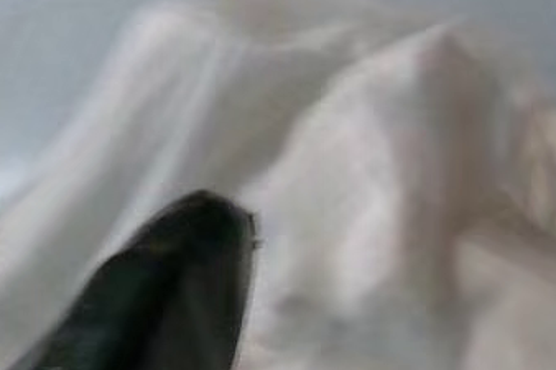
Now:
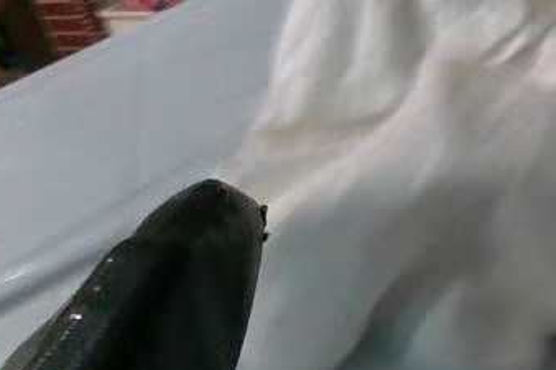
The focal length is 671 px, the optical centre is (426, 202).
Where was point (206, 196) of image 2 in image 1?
on the gripper
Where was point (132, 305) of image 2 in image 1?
on the gripper
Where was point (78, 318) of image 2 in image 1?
on the gripper
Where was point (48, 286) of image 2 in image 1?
out of view
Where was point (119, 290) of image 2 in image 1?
on the gripper
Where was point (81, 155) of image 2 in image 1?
out of view
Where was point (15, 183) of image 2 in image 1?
out of view
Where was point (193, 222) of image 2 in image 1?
on the gripper
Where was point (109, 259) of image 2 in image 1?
on the gripper
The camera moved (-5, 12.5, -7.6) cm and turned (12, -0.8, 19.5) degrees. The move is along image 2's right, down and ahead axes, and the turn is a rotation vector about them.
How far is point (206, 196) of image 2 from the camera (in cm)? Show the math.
Match in image 1: it moves with the camera, so can't triangulate
Depth by eye ≈ 9.4 cm
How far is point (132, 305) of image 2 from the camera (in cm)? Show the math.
Match in image 1: it moves with the camera, so can't triangulate
Depth by eye ≈ 6.7 cm
